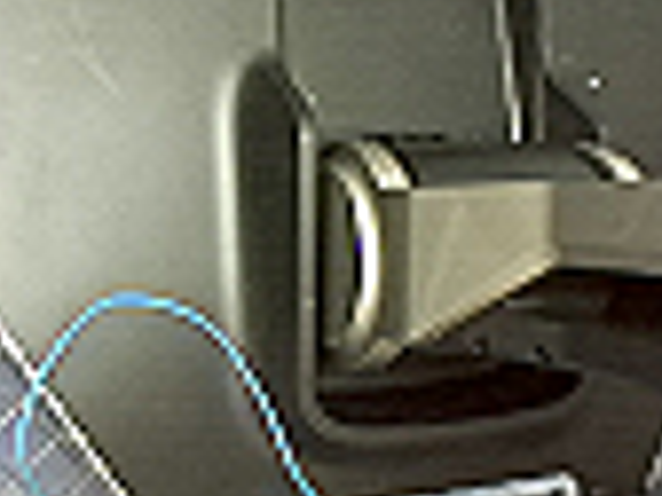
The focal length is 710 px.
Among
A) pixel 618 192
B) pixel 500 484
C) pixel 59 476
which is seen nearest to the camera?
pixel 618 192

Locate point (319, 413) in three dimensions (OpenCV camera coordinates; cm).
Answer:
(-0.7, 9.4, 39.9)

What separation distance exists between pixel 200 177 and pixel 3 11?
0.13 meters

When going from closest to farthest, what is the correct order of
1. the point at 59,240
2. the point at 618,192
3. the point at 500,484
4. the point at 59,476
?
the point at 618,192 < the point at 59,240 < the point at 500,484 < the point at 59,476

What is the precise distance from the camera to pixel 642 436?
52.6cm

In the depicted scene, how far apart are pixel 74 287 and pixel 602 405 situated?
1.196 feet

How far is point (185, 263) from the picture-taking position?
0.39 meters

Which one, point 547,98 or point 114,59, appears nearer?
point 114,59

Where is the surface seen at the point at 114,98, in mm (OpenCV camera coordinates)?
(-118, -82, 379)

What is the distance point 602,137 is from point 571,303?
0.24 m

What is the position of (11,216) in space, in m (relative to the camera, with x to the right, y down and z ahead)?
(-0.166, -0.017, 0.353)

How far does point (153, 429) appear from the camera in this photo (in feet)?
1.26

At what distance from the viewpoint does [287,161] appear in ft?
1.26

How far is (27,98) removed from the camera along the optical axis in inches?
14.22

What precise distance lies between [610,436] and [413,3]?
32.9 cm

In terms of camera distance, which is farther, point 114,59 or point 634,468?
point 634,468

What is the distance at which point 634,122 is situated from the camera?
525 millimetres

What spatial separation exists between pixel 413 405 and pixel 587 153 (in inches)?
7.14

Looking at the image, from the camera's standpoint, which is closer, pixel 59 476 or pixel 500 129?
pixel 500 129

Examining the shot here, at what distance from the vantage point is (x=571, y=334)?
0.943 feet

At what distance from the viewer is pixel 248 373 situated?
38.7 cm

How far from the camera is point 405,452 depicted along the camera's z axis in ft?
1.47

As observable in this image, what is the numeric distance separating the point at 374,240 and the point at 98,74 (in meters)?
0.17
